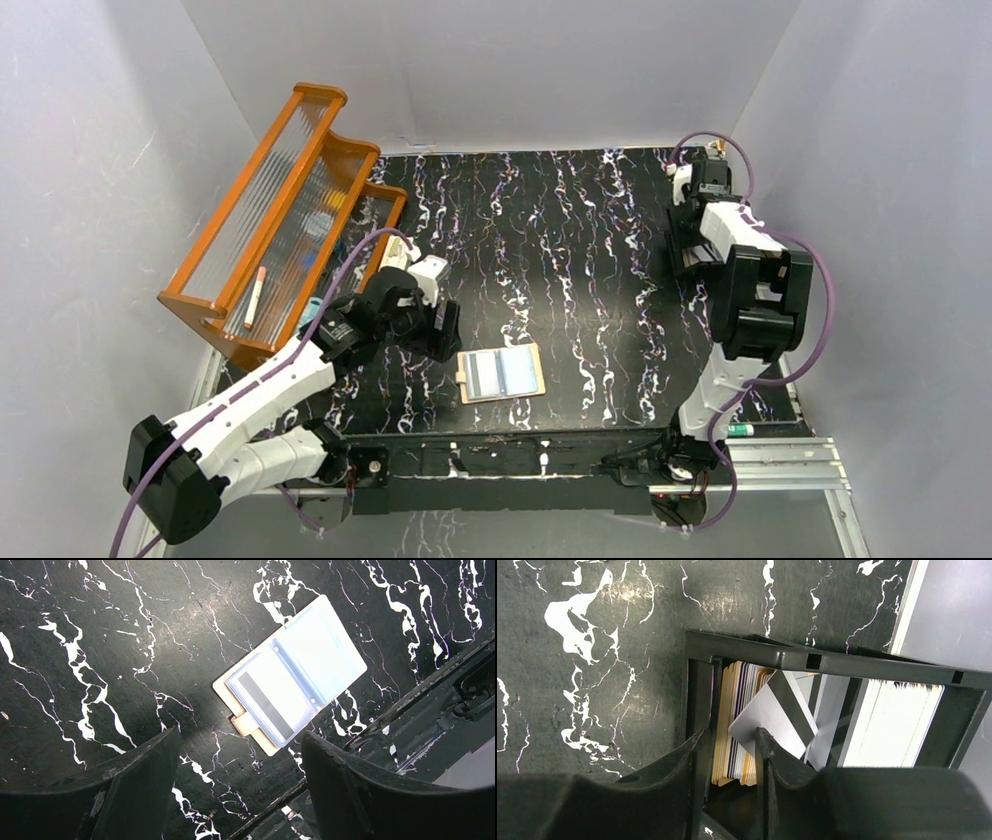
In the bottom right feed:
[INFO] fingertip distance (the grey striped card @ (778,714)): 0.036 m
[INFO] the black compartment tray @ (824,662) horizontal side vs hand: right
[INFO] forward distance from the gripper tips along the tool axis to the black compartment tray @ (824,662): 0.005 m
